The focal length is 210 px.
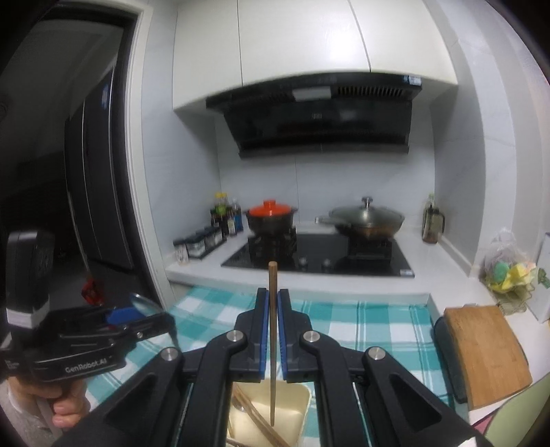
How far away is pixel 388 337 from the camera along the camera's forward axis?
454 millimetres

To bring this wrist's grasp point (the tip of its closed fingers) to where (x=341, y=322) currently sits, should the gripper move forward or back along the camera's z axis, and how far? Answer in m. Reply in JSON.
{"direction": "forward", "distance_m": 0.423}

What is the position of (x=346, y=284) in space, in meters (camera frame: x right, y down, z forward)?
(0.241, 0.149, 0.642)

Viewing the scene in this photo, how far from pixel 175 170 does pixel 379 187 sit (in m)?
1.021

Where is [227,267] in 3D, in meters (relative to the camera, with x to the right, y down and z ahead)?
(-0.178, 0.120, 0.835)

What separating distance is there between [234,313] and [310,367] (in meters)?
0.617

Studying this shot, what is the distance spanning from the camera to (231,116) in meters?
0.882

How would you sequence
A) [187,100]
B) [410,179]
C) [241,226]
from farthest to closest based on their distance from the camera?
[241,226] > [410,179] > [187,100]

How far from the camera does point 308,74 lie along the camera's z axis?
23.32 inches

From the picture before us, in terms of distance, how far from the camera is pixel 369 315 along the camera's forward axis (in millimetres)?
550

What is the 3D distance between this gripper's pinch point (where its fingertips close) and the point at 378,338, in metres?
0.492

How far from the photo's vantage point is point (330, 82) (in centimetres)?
58.8

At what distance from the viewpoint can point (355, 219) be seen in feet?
2.400

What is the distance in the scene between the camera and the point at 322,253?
2.854 ft

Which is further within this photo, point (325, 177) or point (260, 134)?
point (325, 177)

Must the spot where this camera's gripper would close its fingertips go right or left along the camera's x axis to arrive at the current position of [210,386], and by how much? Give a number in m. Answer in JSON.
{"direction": "left", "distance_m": 0.020}

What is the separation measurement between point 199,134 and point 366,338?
3.869ft

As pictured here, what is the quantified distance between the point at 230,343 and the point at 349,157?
43.40 inches

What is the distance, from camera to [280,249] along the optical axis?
2.986 feet

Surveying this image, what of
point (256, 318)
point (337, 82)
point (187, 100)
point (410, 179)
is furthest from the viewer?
point (410, 179)

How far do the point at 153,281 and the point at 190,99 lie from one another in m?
0.830

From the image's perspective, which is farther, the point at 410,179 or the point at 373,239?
the point at 410,179

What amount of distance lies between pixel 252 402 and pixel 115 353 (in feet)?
1.143

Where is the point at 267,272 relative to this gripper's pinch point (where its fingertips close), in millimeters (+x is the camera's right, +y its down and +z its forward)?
(-17, 89, 643)

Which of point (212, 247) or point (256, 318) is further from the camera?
point (212, 247)

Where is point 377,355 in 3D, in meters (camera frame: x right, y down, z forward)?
(0.039, 0.043, 0.062)

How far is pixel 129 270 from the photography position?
0.888 meters
